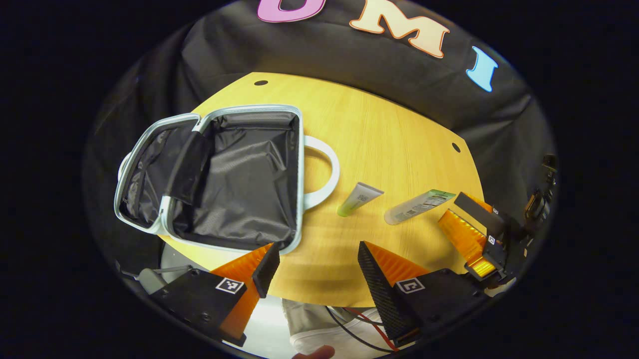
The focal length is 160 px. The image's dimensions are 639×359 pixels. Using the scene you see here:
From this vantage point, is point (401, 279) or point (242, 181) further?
point (242, 181)

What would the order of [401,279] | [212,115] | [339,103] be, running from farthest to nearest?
1. [339,103]
2. [212,115]
3. [401,279]

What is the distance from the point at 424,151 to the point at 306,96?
0.44m

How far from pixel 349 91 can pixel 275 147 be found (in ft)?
1.47

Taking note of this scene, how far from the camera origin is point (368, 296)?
0.21 meters

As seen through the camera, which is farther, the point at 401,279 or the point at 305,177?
the point at 305,177

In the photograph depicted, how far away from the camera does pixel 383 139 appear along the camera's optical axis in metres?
0.42

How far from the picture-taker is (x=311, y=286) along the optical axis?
217 millimetres

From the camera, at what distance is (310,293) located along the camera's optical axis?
21.0 centimetres

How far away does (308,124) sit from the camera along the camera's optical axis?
397mm

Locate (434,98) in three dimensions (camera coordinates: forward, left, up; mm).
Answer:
(448, -486, 397)

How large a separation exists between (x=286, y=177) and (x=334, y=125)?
0.23 metres

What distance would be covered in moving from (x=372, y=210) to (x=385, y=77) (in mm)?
567

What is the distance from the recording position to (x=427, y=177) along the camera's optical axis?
0.38 meters

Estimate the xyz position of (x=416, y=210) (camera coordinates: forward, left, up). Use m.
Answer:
(0.233, -0.166, -0.054)

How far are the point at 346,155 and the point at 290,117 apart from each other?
0.533 feet

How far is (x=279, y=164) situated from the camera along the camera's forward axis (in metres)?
0.32

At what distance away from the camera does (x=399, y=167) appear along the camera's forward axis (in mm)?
374

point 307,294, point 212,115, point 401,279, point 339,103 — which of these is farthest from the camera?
point 339,103

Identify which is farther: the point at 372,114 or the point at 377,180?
the point at 372,114

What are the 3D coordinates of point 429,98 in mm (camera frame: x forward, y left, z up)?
(463, -463, 397)

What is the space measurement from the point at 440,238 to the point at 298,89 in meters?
0.69

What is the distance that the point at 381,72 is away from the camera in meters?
0.43
